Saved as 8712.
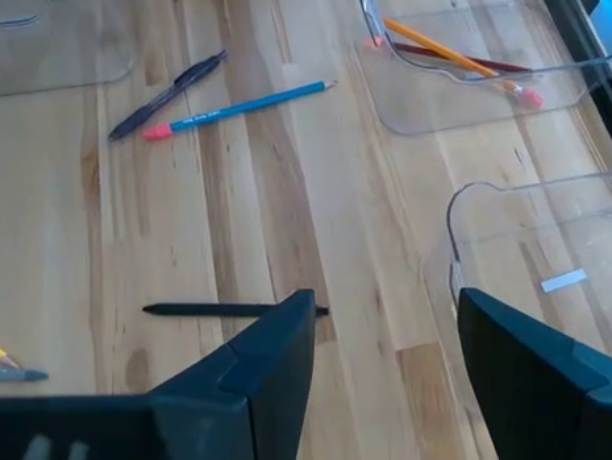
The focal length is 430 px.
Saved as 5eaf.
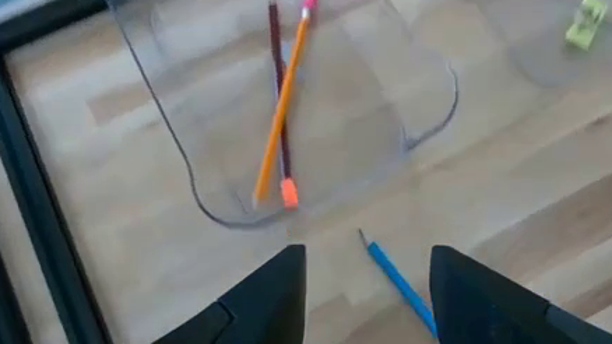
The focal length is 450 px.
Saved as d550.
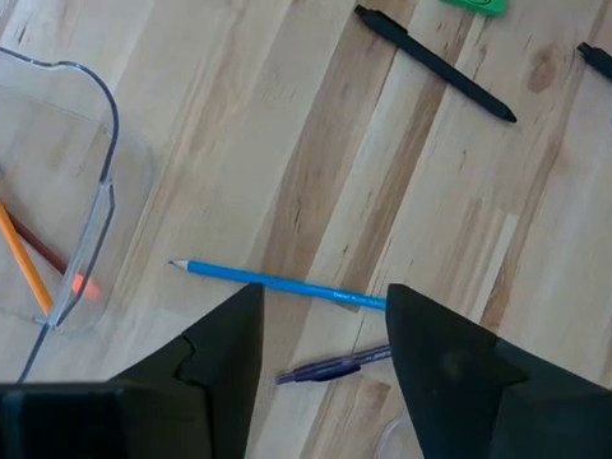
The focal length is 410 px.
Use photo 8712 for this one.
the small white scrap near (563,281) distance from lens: 13.9 in
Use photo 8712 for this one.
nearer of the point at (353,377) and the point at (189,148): the point at (353,377)
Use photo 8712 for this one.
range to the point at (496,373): 3.2 in
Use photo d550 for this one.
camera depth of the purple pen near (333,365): 11.8 in
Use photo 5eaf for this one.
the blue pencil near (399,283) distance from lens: 13.5 in
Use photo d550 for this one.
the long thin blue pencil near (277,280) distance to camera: 11.7 in
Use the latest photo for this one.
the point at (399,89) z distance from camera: 12.3 in
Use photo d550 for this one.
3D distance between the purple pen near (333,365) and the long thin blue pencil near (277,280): 2.9 in
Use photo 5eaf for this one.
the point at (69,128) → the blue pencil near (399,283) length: 11.8 in
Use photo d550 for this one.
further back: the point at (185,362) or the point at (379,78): the point at (379,78)
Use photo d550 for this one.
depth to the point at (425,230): 12.3 in
